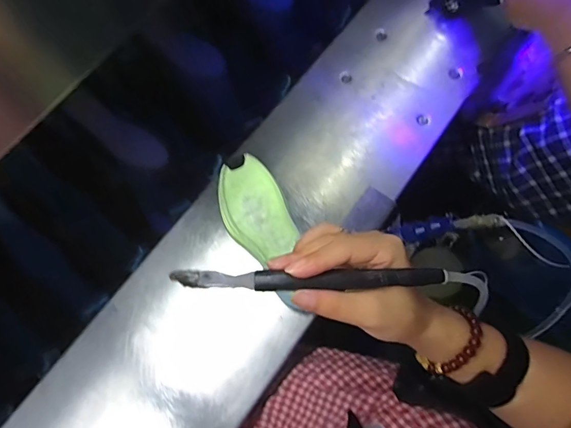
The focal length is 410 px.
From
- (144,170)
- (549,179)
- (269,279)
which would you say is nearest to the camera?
(269,279)

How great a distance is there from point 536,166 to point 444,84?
0.25 m

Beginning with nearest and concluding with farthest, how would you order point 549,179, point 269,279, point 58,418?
point 269,279
point 58,418
point 549,179

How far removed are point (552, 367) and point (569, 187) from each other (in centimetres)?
51.3

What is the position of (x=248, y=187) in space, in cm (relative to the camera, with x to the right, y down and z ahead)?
(-5.3, -3.8, 58.0)

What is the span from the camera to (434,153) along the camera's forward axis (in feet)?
3.39

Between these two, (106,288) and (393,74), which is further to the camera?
(393,74)

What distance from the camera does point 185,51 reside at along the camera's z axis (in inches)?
27.99

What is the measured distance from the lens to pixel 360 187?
61.1 centimetres

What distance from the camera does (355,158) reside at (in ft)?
2.06

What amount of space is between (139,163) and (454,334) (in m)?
0.55

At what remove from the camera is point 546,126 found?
717mm

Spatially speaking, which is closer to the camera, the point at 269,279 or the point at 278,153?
the point at 269,279

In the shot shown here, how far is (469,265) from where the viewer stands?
1.09 m

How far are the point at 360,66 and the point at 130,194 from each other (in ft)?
1.45

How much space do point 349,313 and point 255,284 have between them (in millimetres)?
63

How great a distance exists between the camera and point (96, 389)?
1.712 ft

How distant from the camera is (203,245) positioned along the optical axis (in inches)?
22.88

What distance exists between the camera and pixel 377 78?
2.265 feet

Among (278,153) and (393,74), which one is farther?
(393,74)

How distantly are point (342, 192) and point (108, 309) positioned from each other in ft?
1.21

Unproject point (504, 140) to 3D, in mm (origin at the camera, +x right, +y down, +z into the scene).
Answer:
(426, -144, 811)

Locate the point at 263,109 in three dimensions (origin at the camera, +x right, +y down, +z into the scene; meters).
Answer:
(-0.039, -0.184, 0.719)
